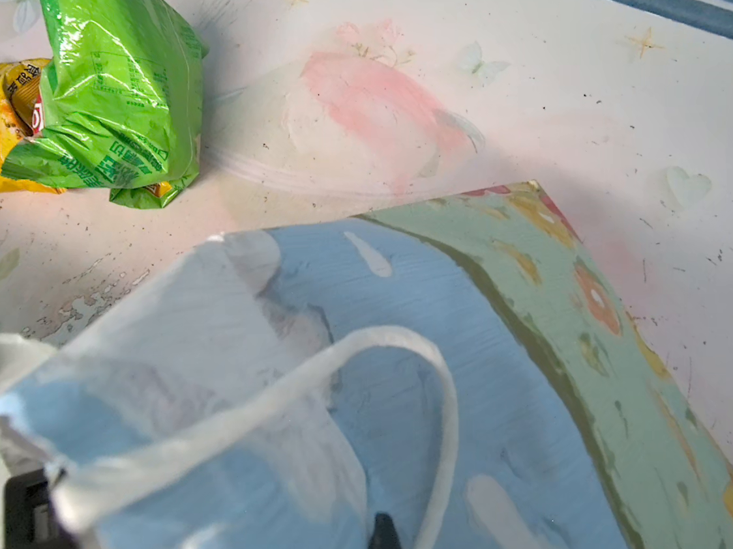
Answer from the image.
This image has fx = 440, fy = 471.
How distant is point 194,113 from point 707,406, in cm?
I'd say 43.0cm.
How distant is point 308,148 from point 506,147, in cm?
I'd say 17.2cm.
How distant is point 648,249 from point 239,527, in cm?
I'd say 37.8cm.
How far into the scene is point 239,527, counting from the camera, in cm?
The camera is 6.2cm from point 239,527.
